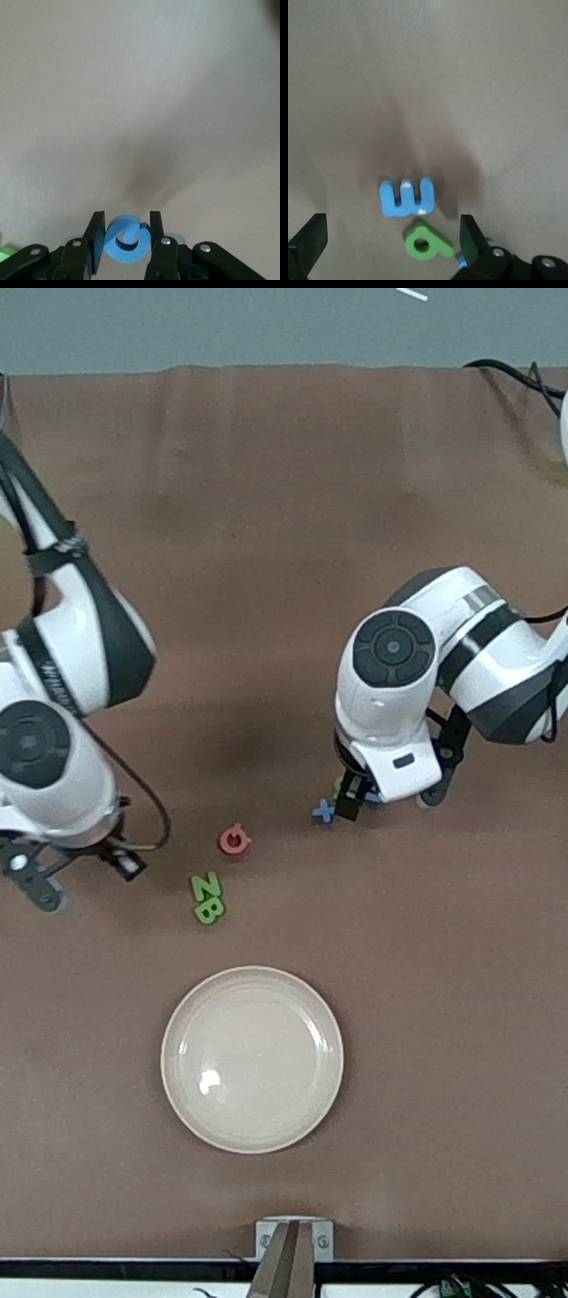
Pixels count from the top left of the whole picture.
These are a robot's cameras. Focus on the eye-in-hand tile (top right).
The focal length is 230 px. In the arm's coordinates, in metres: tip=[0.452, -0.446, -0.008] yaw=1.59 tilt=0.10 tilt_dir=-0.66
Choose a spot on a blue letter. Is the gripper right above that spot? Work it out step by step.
Blue letter: pixel (406, 198)
Spot straight below the gripper: (393, 227)
Gap right in the picture: about 0.010 m
Gap up in the picture: about 0.026 m
Picture right, in the arm's axes = (cos(yaw), sin(yaw)) = (cos(1.59), sin(1.59)) = (-0.019, 1.000)
Picture up, in the arm's axes = (-sin(yaw), cos(yaw)) = (-1.000, -0.019)
Move = gap right * picture right + gap up * picture up = 0.010 * (-0.019, 1.000) + 0.026 * (-1.000, -0.019) = (-0.026, 0.010) m
Goal = tip + move = (0.452, -0.446) + (-0.026, 0.010) = (0.426, -0.436) m
Length of the move = sqrt((-0.026)^2 + 0.010^2) = 0.028 m
Lined up (within 0.02 m)? 0.028 >= 0.02, so no
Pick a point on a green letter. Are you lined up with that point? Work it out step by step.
Green letter: pixel (428, 240)
Spot straight below the gripper: (393, 227)
Gap right in the picture: about 0.025 m
Gap up in the picture: about -0.005 m
Picture right, in the arm's axes = (cos(yaw), sin(yaw)) = (cos(1.59), sin(1.59)) = (-0.019, 1.000)
Picture up, in the arm's axes = (-sin(yaw), cos(yaw)) = (-1.000, -0.019)
Move = gap right * picture right + gap up * picture up = 0.025 * (-0.019, 1.000) + (-0.005) * (-1.000, -0.019) = (0.005, 0.025) m
Goal = tip + move = (0.452, -0.446) + (0.005, 0.025) = (0.457, -0.421) m
Length of the move = sqrt(0.005^2 + 0.025^2) = 0.025 m
Lined up (within 0.02 m)? 0.025 >= 0.02, so no
